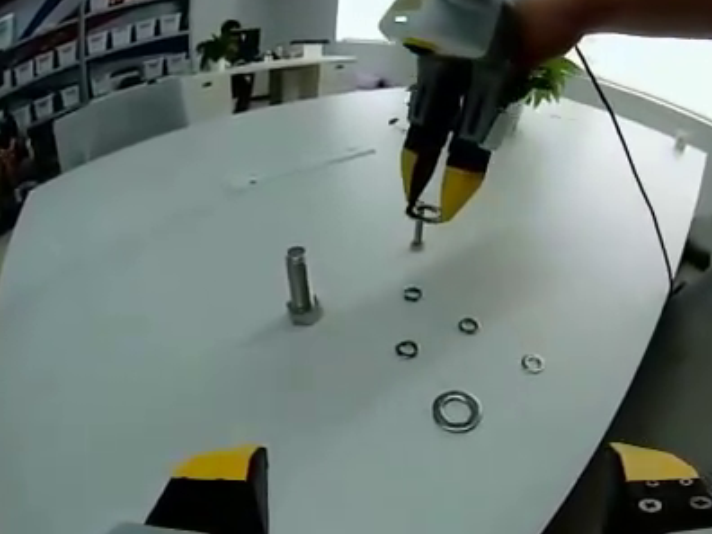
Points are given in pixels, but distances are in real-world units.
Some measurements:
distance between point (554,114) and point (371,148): 38.7 in
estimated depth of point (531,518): 7.0 in
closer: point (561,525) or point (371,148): Point (561,525)
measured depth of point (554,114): 50.3 in
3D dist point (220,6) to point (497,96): 191.8 in
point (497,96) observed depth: 9.0 in
